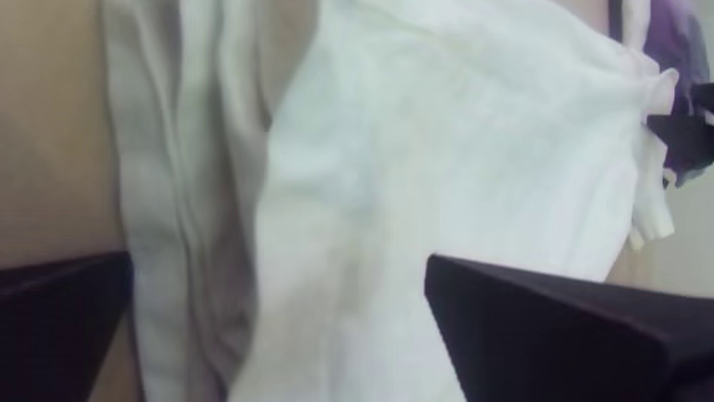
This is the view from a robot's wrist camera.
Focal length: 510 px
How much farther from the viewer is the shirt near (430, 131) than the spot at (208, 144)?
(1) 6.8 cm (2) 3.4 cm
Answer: (1) 6.8 cm
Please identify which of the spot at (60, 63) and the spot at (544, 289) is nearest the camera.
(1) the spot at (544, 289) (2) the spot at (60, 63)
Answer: (1) the spot at (544, 289)
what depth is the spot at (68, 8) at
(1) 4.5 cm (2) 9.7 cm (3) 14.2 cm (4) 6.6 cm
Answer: (2) 9.7 cm
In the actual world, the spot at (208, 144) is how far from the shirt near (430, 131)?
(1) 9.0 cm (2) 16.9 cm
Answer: (1) 9.0 cm
